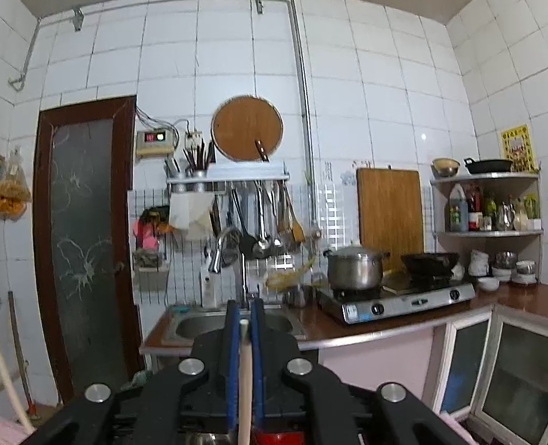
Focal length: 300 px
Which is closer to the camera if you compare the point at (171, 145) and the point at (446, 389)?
point at (446, 389)

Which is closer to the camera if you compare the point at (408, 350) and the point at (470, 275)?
point at (408, 350)

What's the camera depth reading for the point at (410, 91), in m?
1.71

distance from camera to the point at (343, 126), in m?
1.62

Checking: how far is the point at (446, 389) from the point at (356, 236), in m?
0.93

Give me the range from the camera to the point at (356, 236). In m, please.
1.61

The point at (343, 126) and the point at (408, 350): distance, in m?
1.19

